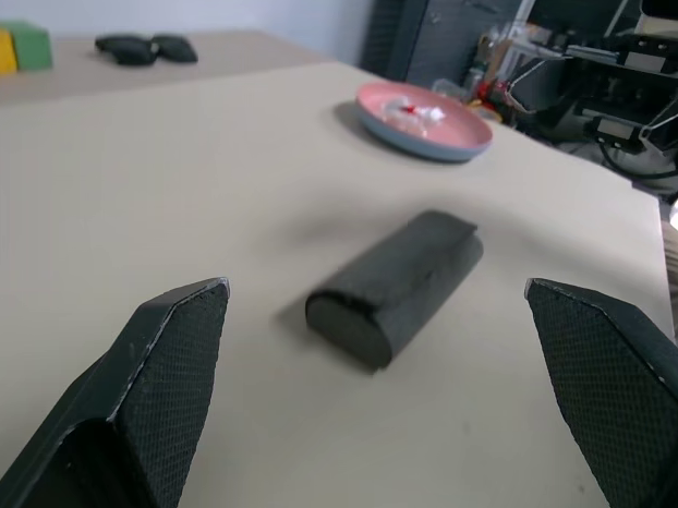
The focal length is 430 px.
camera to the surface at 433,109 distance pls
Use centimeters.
61.5
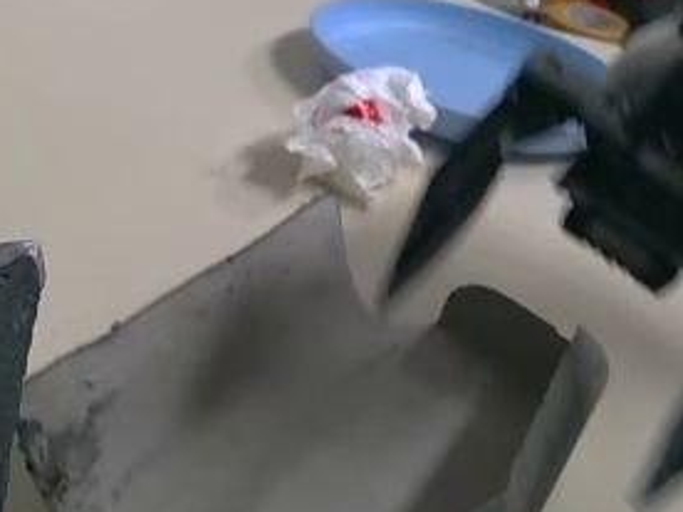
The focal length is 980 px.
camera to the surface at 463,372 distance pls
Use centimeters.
32.8
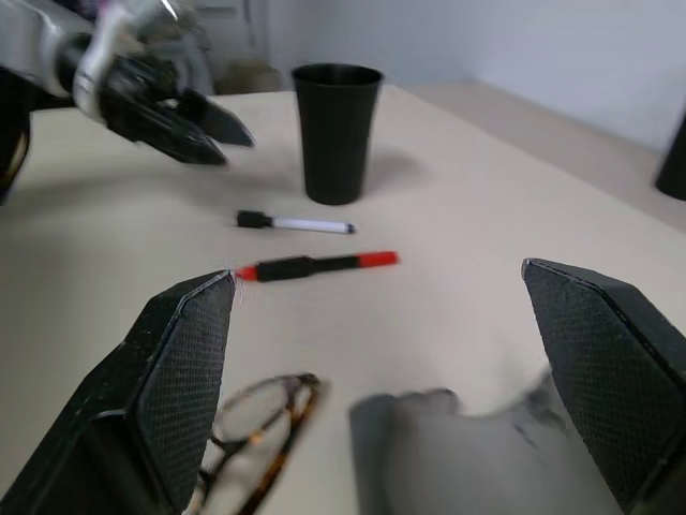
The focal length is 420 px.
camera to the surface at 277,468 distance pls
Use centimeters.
20.0
